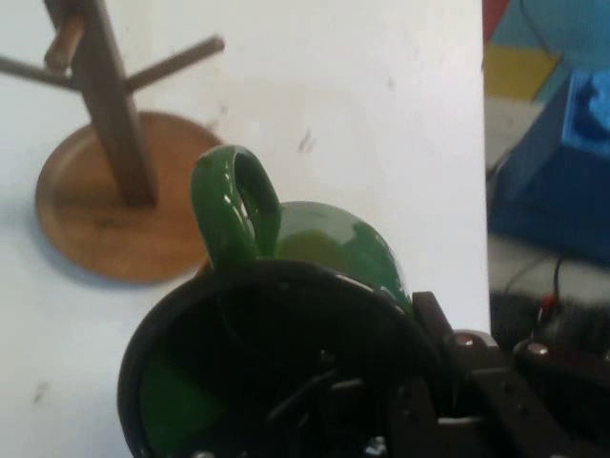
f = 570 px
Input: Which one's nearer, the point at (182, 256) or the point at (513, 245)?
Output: the point at (182, 256)
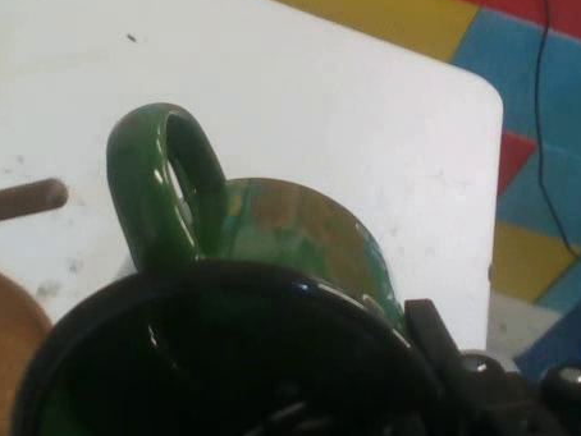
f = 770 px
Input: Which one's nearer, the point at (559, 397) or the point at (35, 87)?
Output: the point at (559, 397)
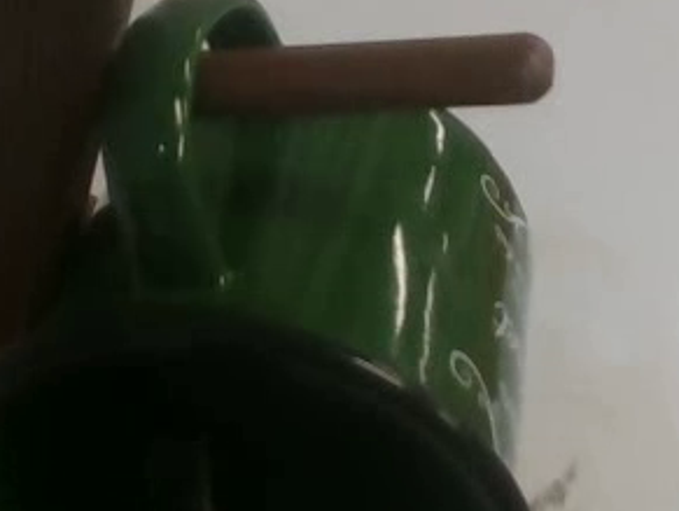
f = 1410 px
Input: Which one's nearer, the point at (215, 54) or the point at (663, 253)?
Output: the point at (215, 54)
